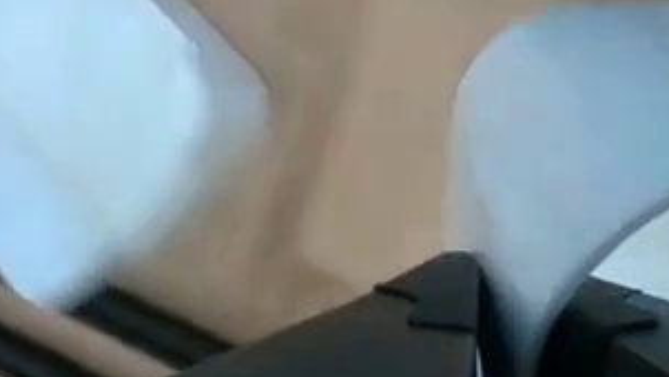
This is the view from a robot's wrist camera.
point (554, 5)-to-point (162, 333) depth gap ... 76 millimetres
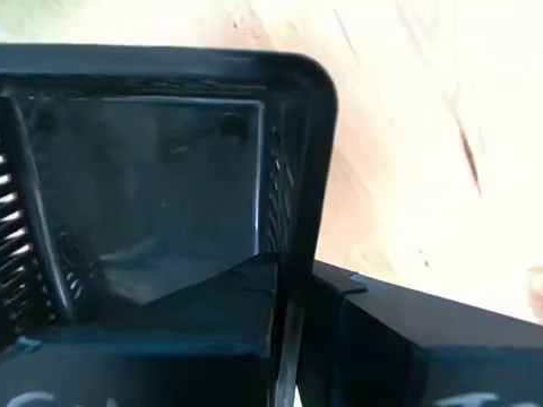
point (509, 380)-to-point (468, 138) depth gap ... 119 millimetres
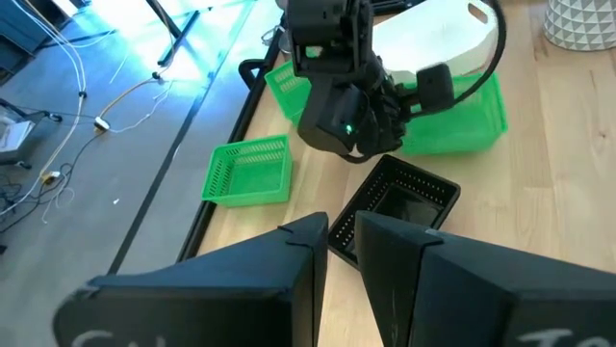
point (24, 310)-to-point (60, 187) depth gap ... 511 millimetres
